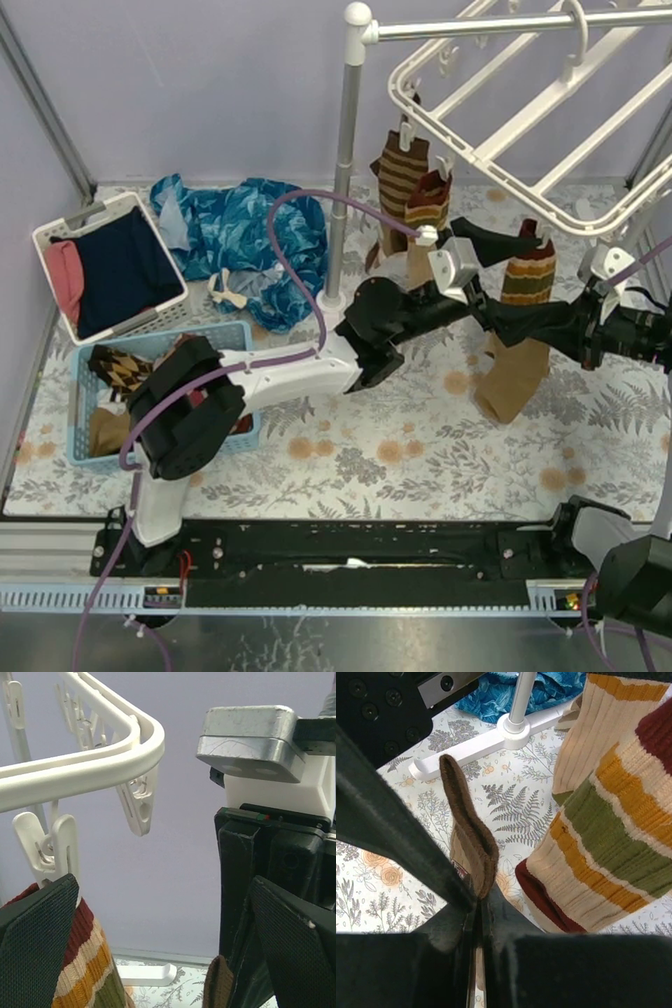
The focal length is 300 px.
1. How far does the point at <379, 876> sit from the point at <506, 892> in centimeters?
17.8
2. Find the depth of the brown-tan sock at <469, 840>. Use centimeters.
11.1
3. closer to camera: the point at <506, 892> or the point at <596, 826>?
point at <596, 826>
